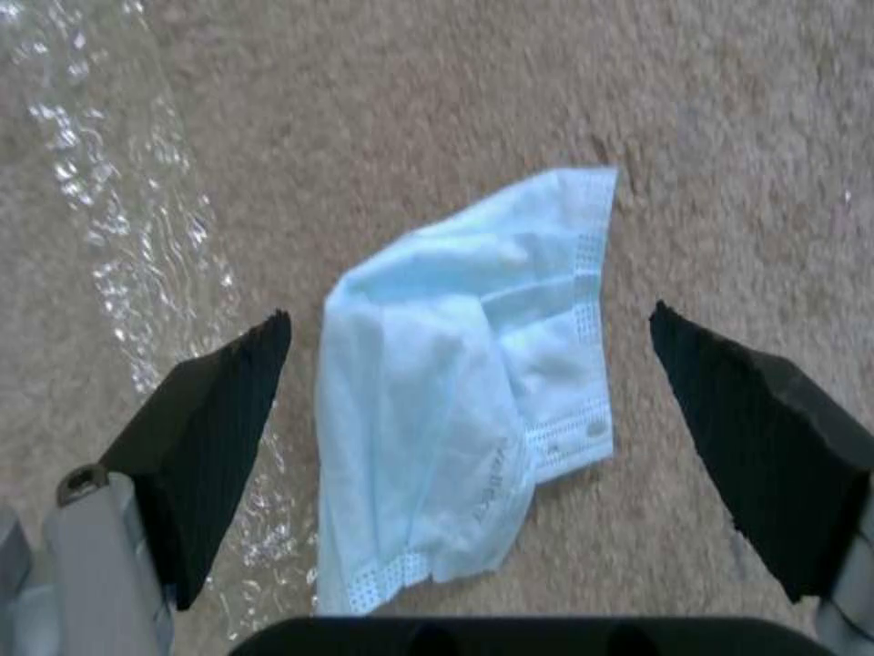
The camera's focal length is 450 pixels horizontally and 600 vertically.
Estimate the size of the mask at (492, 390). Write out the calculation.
Actual span ≈ 10.6 cm
Opposite edges: (316, 389), (608, 392)
Apparent span = √((608 - 316)² + (392 - 389)²) = 292 px
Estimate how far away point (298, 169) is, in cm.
15.8
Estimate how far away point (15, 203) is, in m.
0.14
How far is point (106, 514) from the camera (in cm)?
6.6
